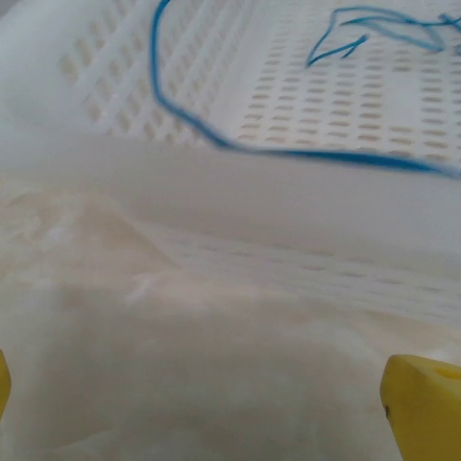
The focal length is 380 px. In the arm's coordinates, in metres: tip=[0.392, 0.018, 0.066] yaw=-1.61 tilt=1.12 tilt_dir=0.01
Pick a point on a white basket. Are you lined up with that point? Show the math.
White basket: pixel (83, 144)
Going straight down, the gripper lands at: (207, 419)
Offset right in the image ≈ -0.017 m
Offset up in the image ≈ 0.025 m
Image right, in the arm's axes = (cos(yaw), sin(yaw)) = (cos(-1.61), sin(-1.61)) = (-0.039, -0.999)
Image up, in the arm's axes = (-sin(yaw), cos(yaw)) = (0.999, -0.039)
Move = offset right × image right + offset up × image up = -0.017 × (-0.039, -0.999) + 0.025 × (0.999, -0.039) = (0.026, 0.016) m
Goal = tip + move = (0.392, 0.018) + (0.026, 0.016) = (0.418, 0.034) m
Length of the move = √(0.026² + 0.016²) = 0.031 m
Lined up (within 0.02 m)? 0.031 ≥ 0.02, so no
